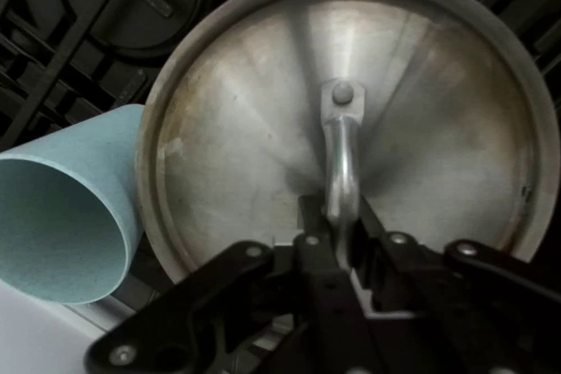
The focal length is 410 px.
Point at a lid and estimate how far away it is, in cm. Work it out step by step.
Pixel: (388, 31)
Edge pixels: (140, 132), (552, 107)
Apparent span = sqrt((552 - 140)^2 + (132 - 107)^2) = 413 px
Real span ≈ 16.9 cm
Distance from the camera = focal length * real span / apparent span = 410 * 16.9 / 413 = 16.8 cm
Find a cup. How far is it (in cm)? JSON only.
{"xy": [46, 202], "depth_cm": 25.0}
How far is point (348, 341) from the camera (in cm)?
7.7
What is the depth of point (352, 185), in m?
0.150
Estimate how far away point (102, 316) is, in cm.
40.4
